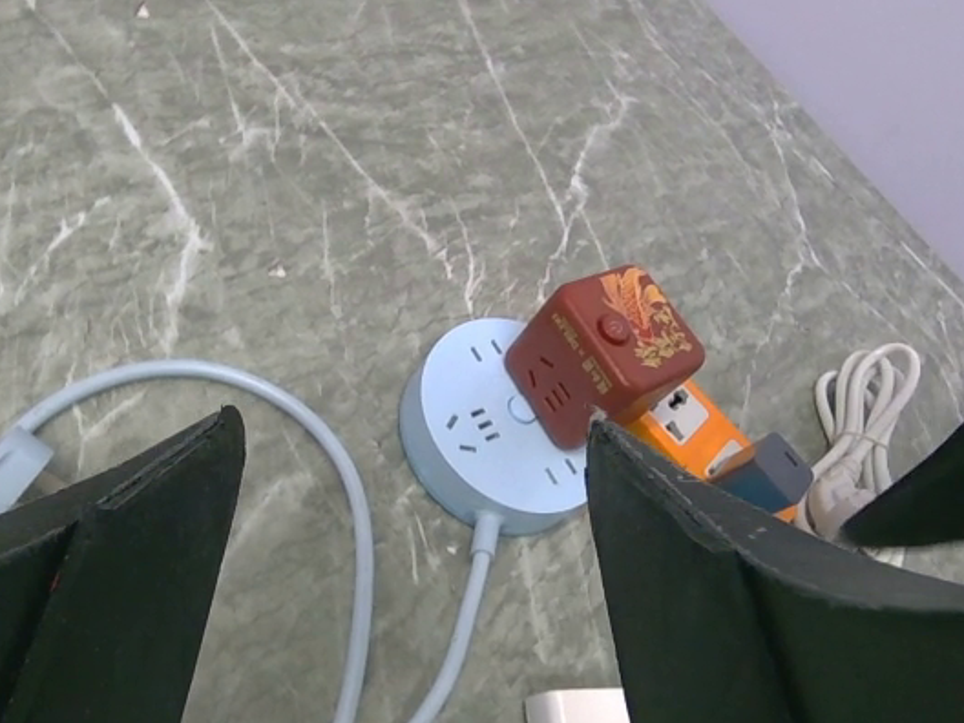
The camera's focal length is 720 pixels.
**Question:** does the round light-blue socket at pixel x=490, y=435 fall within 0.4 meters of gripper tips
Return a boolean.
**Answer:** True

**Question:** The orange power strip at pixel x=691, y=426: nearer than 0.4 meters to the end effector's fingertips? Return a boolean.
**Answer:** True

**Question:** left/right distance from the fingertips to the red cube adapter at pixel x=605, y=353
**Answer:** 0.070 meters right.

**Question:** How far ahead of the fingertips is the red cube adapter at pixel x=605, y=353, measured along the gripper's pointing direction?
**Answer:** 0.100 meters.

